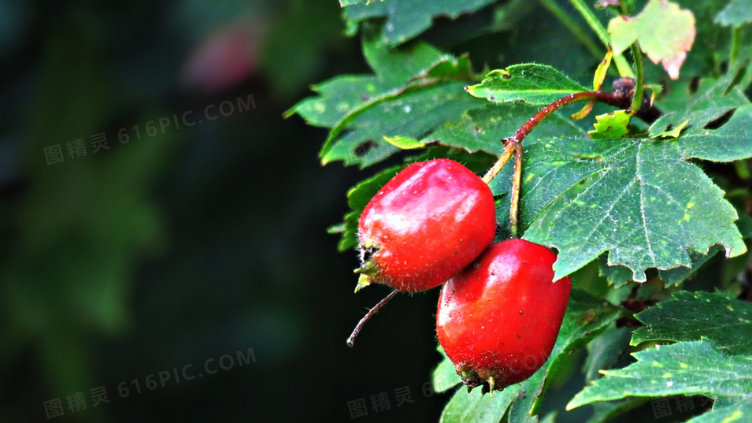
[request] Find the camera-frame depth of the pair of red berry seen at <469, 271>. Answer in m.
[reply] 0.122 m
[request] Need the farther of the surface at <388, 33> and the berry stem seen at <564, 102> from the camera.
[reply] The surface at <388, 33>
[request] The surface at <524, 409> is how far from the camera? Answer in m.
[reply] 0.134 m
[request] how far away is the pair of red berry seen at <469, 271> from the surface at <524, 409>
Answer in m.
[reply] 0.019 m
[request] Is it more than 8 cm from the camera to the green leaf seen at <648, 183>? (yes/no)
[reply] Yes
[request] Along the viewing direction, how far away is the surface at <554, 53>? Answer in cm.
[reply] 16.4 cm
